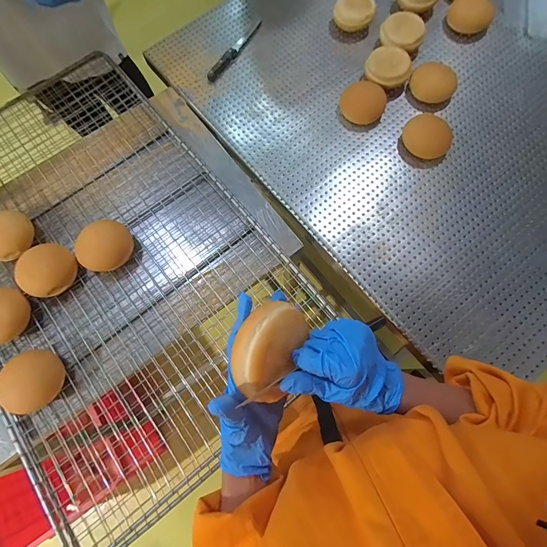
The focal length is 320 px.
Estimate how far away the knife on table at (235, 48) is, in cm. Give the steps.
Edges: (261, 21), (208, 80)
Physical size ≈ 19.2 cm
Apparent size = √((261 − 208)² + (80 − 21)²) = 79 px
Depth = focal length × physical size ÷ apparent size = 320 × 19.2 ÷ 79 = 77.8 cm
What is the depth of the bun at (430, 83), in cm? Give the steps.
Edges: (408, 83), (457, 83)
Physical size ≈ 11.1 cm
Apparent size = 457 − 408 = 49 px
Depth = focal length × physical size ÷ apparent size = 320 × 11.1 ÷ 49 = 72.5 cm
